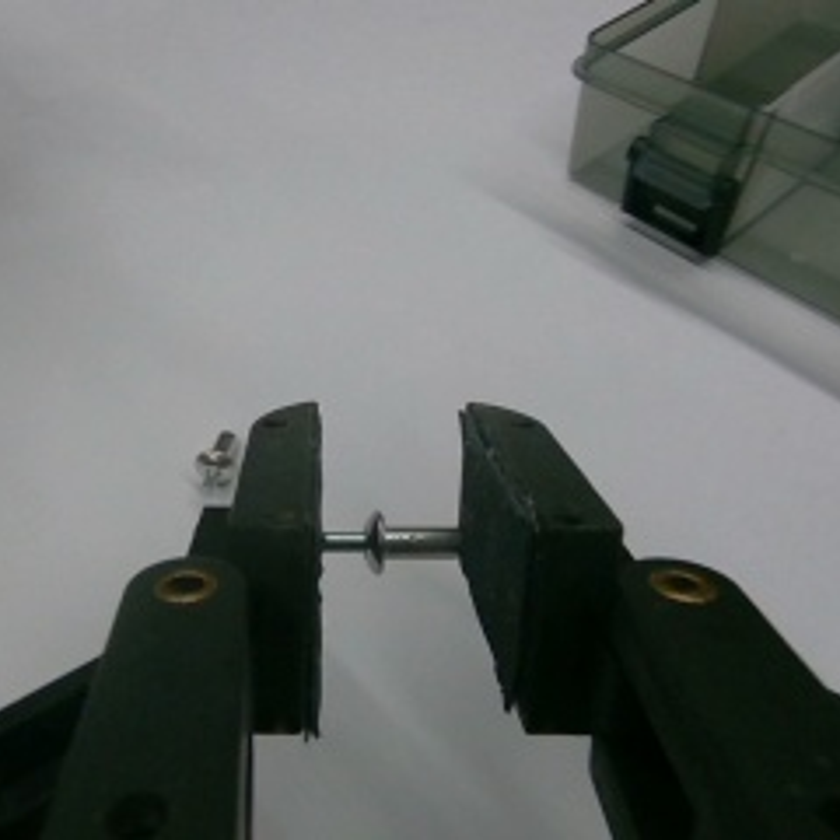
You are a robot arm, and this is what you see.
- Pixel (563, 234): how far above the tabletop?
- 0.0in.
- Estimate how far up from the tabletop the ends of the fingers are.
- 1.8in.
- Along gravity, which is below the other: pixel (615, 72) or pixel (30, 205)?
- Pixel (30, 205).
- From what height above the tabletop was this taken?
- 5.5in.
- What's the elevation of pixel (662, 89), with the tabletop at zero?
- 1.6in.
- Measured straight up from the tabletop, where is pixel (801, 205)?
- 1.1in.
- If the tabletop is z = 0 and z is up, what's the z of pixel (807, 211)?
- 1.0in.
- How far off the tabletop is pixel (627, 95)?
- 1.4in.
